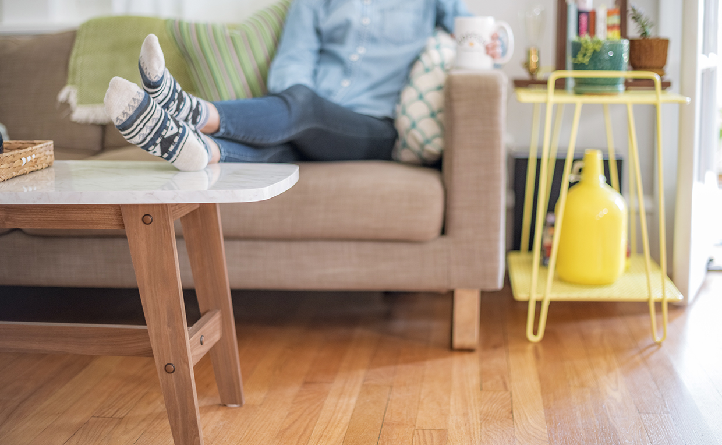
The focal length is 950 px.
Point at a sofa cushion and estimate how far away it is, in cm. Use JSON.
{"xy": [331, 204], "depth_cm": 195.1}
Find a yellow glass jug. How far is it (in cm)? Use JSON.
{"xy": [593, 229], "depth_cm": 210.7}
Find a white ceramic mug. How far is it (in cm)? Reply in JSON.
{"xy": [478, 42], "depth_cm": 210.6}
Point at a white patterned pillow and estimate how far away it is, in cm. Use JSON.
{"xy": [424, 103], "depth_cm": 213.2}
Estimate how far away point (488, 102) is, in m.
1.928
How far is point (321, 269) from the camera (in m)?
1.991
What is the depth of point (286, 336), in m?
2.107
